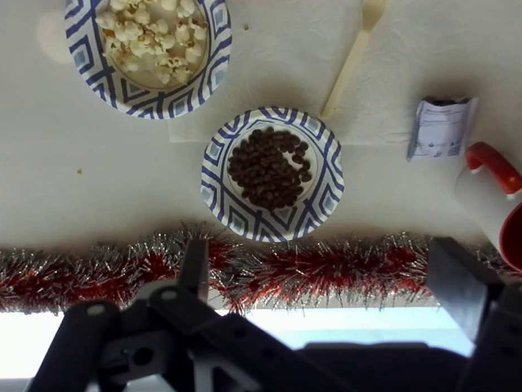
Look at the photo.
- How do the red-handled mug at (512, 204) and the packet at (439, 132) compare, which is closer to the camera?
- the red-handled mug
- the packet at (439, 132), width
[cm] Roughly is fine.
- 6 cm
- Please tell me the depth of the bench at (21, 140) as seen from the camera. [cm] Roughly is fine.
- 46 cm
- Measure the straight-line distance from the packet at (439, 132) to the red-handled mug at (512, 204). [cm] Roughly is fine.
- 10 cm
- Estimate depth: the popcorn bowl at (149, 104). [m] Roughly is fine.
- 0.40 m
